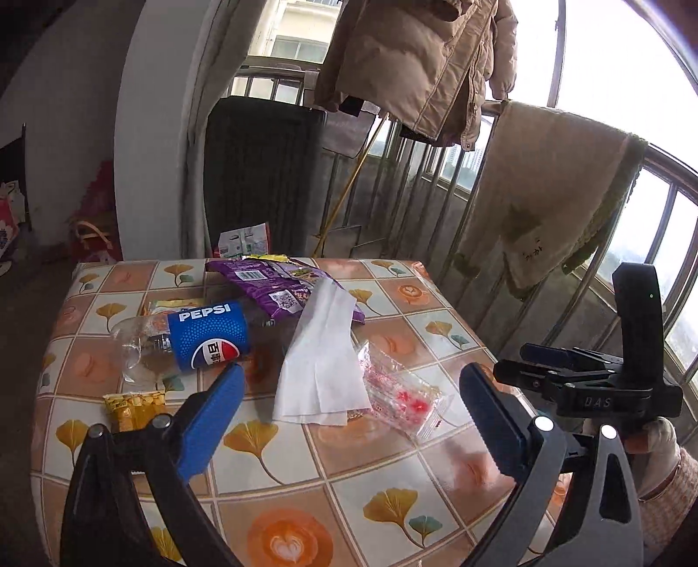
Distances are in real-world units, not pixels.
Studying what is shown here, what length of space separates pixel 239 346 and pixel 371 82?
584mm

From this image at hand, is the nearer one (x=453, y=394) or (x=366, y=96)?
(x=453, y=394)

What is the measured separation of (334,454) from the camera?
21.0 centimetres

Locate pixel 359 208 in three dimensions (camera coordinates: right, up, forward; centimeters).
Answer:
(7.0, 57.3, 173.7)

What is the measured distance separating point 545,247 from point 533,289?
17.7 centimetres

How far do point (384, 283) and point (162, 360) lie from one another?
0.373m

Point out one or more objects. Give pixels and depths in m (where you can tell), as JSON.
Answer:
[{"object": "towel", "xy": [554, 192], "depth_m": 0.569}, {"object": "small yellow packet", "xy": [135, 405], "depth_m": 0.170}, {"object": "dark upright panel", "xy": [261, 174], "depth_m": 0.908}, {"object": "purple snack bag", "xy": [270, 283]}, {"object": "small carton", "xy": [244, 240], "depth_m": 0.951}, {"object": "white tissue", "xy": [323, 361], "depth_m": 0.279}]

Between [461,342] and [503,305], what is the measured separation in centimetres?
63.4

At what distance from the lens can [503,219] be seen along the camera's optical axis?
29.38 inches

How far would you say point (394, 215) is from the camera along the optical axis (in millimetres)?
1570

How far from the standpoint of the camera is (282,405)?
223 mm

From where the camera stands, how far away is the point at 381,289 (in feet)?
1.505

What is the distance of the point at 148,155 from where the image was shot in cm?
65.7

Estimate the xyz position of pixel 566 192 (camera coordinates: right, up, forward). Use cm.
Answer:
(61.3, 28.5, 53.4)

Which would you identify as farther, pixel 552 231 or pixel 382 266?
pixel 552 231

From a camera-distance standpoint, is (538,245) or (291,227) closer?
(538,245)

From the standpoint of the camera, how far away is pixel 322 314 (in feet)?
0.917

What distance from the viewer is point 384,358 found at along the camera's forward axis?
324 mm
